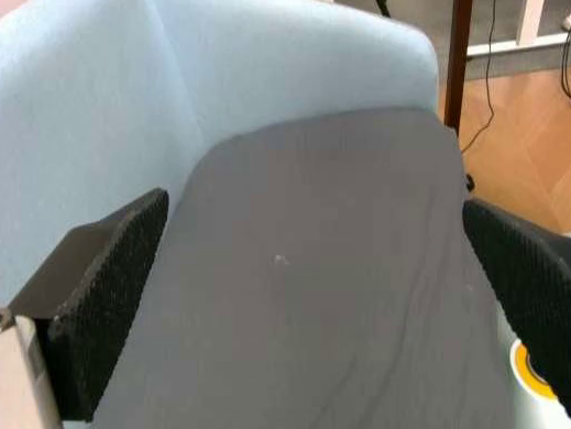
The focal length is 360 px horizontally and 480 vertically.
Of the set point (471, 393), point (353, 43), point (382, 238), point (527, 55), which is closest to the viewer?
point (471, 393)

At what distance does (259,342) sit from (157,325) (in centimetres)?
20.2

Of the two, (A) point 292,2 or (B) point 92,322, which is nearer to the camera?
(B) point 92,322

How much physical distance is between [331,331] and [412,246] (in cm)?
16.2

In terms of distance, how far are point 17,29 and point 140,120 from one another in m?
0.233

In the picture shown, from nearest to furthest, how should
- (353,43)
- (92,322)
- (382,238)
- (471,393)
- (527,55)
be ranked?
(92,322) → (471,393) → (382,238) → (353,43) → (527,55)

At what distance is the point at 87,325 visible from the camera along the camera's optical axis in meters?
0.076

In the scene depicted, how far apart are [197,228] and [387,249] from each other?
378 millimetres

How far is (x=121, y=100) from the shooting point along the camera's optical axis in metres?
0.677

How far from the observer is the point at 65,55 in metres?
0.570

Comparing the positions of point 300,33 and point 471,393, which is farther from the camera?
point 300,33

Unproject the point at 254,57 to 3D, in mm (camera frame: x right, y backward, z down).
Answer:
(-69, -789, -262)

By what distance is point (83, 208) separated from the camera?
57.8 centimetres

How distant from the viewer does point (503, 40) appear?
161.8cm

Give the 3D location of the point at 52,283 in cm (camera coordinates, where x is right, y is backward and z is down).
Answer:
(-5.1, -7.8, 1.1)

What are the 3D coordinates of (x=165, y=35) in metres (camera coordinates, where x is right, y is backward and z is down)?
(-0.269, -0.790, -0.301)

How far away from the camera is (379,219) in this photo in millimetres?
590

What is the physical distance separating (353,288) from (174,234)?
399 millimetres

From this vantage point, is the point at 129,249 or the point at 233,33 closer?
the point at 129,249

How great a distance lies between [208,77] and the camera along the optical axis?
83.0cm

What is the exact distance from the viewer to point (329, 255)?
0.572m

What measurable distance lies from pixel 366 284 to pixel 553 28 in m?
1.656

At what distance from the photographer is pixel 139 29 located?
733mm
